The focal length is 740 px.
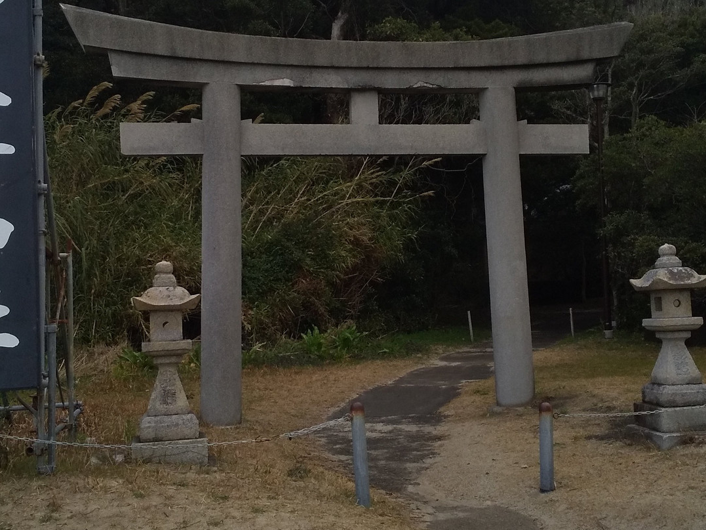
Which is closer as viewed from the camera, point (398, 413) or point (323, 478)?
point (323, 478)

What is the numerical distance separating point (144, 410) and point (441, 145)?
446 centimetres

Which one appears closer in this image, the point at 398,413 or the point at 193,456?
the point at 193,456

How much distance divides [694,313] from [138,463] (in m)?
12.5

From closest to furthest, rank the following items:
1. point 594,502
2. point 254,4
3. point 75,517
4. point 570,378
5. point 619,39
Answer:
point 75,517 → point 594,502 → point 619,39 → point 570,378 → point 254,4

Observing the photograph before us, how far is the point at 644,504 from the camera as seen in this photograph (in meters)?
4.99

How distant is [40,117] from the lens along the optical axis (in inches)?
195

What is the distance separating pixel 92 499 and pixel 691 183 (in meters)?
12.2

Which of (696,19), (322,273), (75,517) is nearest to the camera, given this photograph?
(75,517)

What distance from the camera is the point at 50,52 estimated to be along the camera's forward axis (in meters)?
19.8

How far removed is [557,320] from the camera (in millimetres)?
24091

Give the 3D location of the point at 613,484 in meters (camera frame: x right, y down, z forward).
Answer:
(1.92, 1.62, 5.46)

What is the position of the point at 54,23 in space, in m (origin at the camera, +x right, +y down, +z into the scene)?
(-8.09, -6.55, 20.10)

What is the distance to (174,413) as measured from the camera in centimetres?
572

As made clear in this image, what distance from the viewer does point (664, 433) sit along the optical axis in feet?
20.2

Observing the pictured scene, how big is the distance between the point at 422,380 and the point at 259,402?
3.24 m

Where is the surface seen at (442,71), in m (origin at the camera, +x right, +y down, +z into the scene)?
(1.02, -2.20, 8.44)

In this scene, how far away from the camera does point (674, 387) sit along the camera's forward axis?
6.29 metres

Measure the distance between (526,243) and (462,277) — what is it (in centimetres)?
703

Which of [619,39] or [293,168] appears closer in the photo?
[619,39]

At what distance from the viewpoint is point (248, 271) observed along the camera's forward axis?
14.5m

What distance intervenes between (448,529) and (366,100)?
492cm

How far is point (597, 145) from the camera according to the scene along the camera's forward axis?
704 inches
